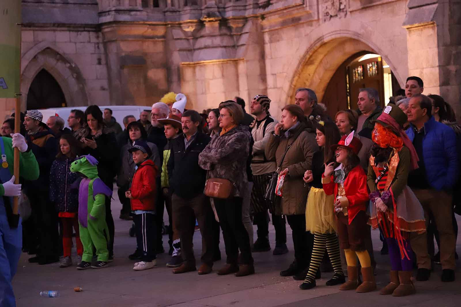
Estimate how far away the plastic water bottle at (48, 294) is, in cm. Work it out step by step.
Endpoints: (39, 293), (58, 293)
True size ≈ 18.0 cm
Apparent size = 58 - 39 = 19 px
Focal length ≈ 1230 px
Depth = focal length * true size / apparent size = 1230 * 18.0 / 19 = 1165.3 cm
